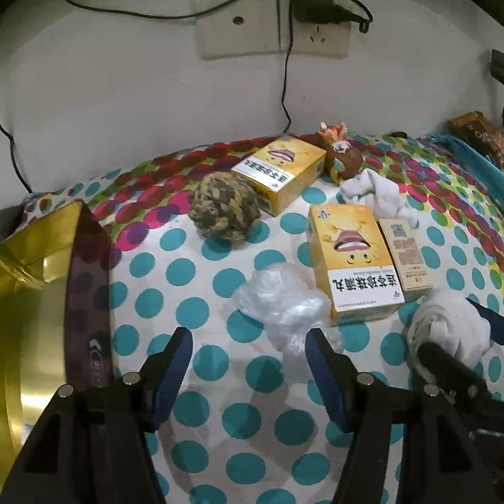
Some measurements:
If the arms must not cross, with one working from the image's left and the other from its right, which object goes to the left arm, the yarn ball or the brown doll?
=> The yarn ball
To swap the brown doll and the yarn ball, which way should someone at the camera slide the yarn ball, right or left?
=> Right
